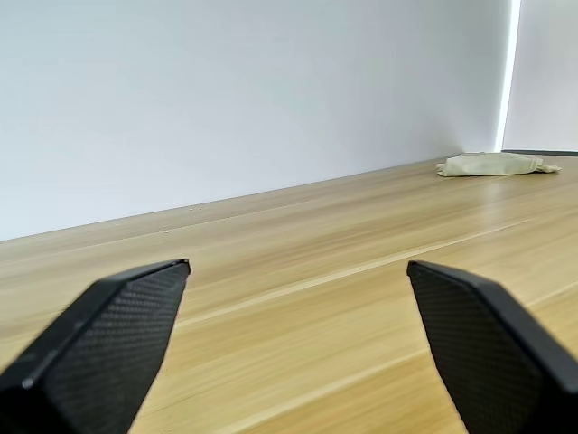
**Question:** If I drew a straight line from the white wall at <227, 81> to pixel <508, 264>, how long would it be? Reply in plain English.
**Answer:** The straight-line distance between the white wall at <227, 81> and pixel <508, 264> is 54.5 centimetres.

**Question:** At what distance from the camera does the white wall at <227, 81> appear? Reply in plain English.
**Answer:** Along the camera's viewing axis, the white wall at <227, 81> is 53.7 centimetres out.

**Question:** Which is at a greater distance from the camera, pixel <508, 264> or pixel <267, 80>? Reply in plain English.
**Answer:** Between pixel <267, 80> and pixel <508, 264>, the one that lies farther from the camera is pixel <267, 80>.

